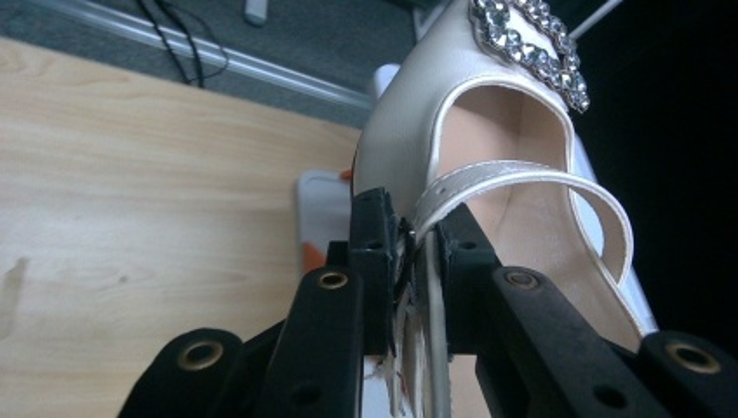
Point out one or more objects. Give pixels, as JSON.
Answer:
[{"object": "shoe", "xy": [488, 157]}]

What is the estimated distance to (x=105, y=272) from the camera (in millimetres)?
286

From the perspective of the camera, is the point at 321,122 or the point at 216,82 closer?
the point at 321,122

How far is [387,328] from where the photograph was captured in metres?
0.081

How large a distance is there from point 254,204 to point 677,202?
92.4cm

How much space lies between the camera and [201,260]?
324 millimetres

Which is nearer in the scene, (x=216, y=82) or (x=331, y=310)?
(x=331, y=310)

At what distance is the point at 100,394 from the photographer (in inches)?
10.09

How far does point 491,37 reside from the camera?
0.556 feet

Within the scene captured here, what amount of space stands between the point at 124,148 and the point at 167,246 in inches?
3.88

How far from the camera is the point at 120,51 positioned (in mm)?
1030

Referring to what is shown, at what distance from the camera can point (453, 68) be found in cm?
16.3

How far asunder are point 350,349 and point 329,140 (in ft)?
1.348

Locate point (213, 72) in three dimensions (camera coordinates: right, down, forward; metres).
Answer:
(-0.476, -0.418, 1.147)

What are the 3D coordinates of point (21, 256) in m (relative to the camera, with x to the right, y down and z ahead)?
(-0.247, 0.034, 0.266)

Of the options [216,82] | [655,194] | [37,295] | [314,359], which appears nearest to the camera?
[314,359]

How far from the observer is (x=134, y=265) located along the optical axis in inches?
11.73

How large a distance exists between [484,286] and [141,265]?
1.005 ft
